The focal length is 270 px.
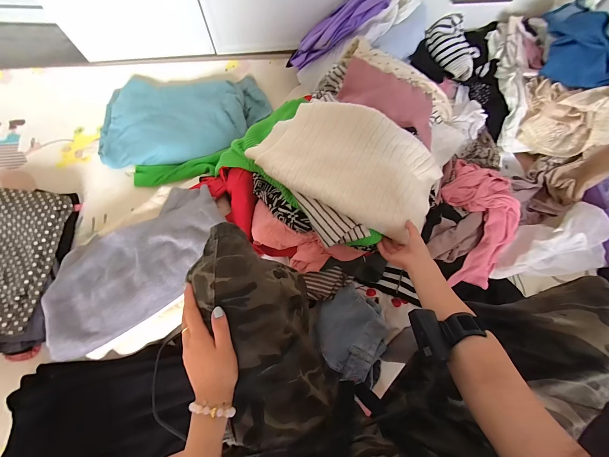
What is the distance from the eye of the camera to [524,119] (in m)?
0.84

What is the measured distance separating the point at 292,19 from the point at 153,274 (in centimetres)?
87.3

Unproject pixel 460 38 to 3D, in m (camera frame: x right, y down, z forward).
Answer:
(0.523, -0.634, 0.900)

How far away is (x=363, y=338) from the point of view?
25.45 inches

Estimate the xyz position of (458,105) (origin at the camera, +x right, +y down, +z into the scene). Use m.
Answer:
(0.473, -0.376, 0.825)

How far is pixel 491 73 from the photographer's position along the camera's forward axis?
892 mm

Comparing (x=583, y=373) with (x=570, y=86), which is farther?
(x=570, y=86)

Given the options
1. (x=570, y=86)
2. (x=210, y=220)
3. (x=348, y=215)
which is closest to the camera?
(x=348, y=215)

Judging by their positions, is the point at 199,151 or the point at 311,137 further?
the point at 199,151

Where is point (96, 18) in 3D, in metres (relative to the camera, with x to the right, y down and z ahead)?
(-0.620, -0.626, 0.802)

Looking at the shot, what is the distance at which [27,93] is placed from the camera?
89.6 centimetres

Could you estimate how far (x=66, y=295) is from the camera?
0.63 meters

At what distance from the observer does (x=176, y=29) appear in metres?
0.88

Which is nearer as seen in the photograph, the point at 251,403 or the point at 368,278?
the point at 251,403

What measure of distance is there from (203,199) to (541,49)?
1.15 m

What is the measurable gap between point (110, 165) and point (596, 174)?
4.870ft

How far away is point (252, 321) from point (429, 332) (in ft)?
0.79

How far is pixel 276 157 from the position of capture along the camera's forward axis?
0.57m

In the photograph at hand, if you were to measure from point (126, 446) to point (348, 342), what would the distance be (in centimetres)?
71.9

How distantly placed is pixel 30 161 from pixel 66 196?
25.2 cm

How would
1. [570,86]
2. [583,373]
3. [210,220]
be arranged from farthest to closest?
1. [570,86]
2. [210,220]
3. [583,373]

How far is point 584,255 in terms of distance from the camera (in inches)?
30.18

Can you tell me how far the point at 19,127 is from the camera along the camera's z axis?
2.946 ft
